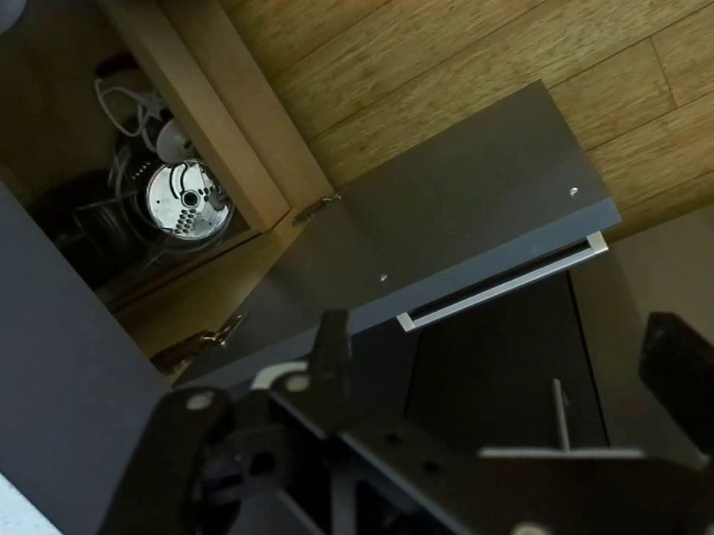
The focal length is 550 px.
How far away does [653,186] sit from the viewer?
3.250 ft

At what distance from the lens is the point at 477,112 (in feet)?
3.097

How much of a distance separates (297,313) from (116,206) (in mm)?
624

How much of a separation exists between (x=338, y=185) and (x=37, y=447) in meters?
0.822

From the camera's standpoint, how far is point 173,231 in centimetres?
99.0

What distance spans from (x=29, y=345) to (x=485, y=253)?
33.8 centimetres

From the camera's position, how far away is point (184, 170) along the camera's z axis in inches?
38.98

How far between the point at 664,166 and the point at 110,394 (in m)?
0.968

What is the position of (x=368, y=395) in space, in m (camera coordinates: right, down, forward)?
(0.018, 0.197, 0.835)

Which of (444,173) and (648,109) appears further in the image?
(648,109)

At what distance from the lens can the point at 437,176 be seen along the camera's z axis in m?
0.666

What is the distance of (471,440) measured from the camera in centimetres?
69.0

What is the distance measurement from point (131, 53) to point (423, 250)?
2.463ft

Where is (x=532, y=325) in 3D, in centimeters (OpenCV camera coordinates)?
(27.7, 9.1, 84.6)

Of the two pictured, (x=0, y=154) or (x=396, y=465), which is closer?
(x=396, y=465)

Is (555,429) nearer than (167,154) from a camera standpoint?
Yes

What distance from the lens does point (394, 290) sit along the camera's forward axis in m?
0.405

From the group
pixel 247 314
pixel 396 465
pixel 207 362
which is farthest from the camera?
pixel 247 314

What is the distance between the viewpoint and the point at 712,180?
37.96 inches

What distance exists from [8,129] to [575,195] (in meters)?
1.074

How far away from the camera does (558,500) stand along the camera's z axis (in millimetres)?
82

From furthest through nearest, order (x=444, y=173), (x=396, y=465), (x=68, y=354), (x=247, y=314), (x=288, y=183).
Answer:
(x=288, y=183) → (x=444, y=173) → (x=247, y=314) → (x=68, y=354) → (x=396, y=465)

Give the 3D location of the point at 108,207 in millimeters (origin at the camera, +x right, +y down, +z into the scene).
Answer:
(-429, -104, 979)
